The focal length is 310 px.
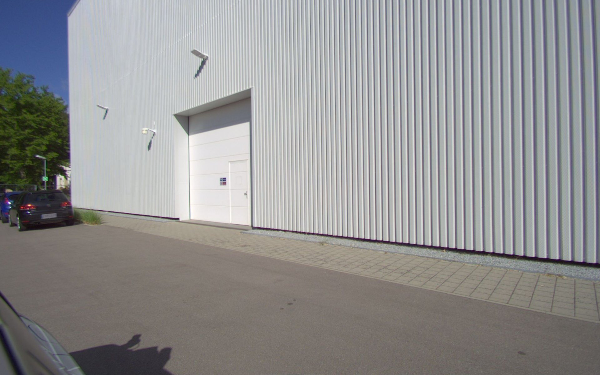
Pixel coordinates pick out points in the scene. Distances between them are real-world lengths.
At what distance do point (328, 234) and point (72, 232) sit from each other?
9.08 meters

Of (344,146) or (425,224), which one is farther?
(344,146)

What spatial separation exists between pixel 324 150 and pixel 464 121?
10.4 feet

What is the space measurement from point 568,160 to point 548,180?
0.38 meters

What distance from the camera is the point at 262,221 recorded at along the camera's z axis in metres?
9.34

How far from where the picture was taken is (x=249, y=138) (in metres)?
10.7

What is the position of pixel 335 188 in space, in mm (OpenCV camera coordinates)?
(975, 41, 7611)

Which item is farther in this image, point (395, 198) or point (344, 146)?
point (344, 146)

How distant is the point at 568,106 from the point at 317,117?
4.86m

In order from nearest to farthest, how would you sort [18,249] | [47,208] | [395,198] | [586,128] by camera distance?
[586,128] < [395,198] < [18,249] < [47,208]

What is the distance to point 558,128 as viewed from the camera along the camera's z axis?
15.9ft

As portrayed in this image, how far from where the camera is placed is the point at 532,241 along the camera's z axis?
16.6 ft

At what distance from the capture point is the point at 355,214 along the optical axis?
728 cm

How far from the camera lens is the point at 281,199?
29.0ft

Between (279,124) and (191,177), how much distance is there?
242 inches

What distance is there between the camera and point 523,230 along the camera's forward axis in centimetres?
512

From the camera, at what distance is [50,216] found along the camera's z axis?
11816mm

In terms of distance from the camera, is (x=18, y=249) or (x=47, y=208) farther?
(x=47, y=208)

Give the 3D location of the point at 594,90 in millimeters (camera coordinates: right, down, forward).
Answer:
(4377, -1371, 4569)

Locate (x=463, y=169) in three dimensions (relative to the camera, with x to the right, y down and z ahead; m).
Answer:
(3.10, -0.30, 5.73)

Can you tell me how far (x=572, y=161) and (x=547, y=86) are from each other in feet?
3.97

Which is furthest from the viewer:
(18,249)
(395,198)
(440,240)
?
(18,249)

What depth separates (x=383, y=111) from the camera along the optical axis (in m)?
6.78
